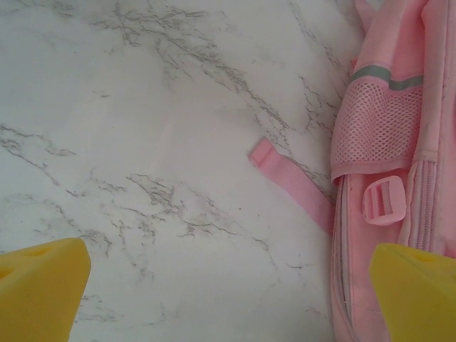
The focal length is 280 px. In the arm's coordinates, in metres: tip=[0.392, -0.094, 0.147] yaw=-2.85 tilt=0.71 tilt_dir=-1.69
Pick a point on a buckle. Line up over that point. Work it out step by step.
Buckle: at (385, 201)
Where the gripper would land: (175, 228)
Gap right in the image ≈ 0.140 m
Gap up in the image ≈ 0.022 m
Image right, in the arm's axes = (cos(yaw), sin(yaw)) = (cos(-2.85), sin(-2.85)) = (-0.958, -0.287)
Image up, in the arm's axes = (-sin(yaw), cos(yaw)) = (0.287, -0.958)
Move = gap right × image right + gap up × image up = 0.140 × (-0.958, -0.287) + 0.022 × (0.287, -0.958) = (-0.128, -0.061) m
Target = tip + move = (0.392, -0.094) + (-0.128, -0.061) = (0.264, -0.155) m
Length of the move = √((-0.128)² + (-0.061)²) = 0.142 m
Lined up before moving (within 0.02 m)? 0.142 ≥ 0.02, so no
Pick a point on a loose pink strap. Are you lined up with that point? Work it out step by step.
Loose pink strap: at (292, 182)
Where the gripper would land: (175, 228)
Gap right in the image ≈ 0.102 m
Gap up in the image ≈ 0.040 m
Image right, in the arm's axes = (cos(yaw), sin(yaw)) = (cos(-2.85), sin(-2.85)) = (-0.958, -0.287)
Image up, in the arm's axes = (-sin(yaw), cos(yaw)) = (0.287, -0.958)
Move = gap right × image right + gap up × image up = 0.102 × (-0.958, -0.287) + 0.040 × (0.287, -0.958) = (-0.086, -0.068) m
Target = tip + move = (0.392, -0.094) + (-0.086, -0.068) = (0.306, -0.162) m
Length of the move = √((-0.086)² + (-0.068)²) = 0.110 m
Lined up (within 0.02 m)? 0.110 ≥ 0.02, so no
